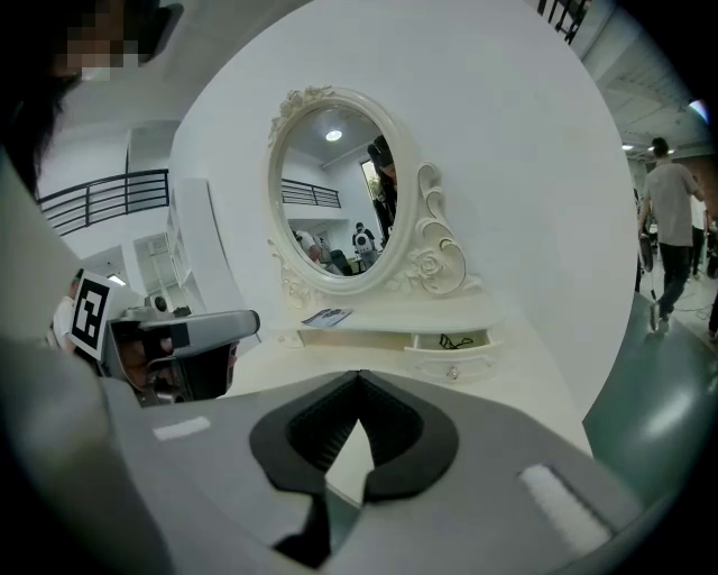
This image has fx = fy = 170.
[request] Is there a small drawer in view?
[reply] yes
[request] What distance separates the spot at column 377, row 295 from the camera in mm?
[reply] 489 mm
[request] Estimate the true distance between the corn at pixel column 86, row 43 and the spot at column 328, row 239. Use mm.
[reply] I can't spot any corn.
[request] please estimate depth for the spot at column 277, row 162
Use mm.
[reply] 496 mm
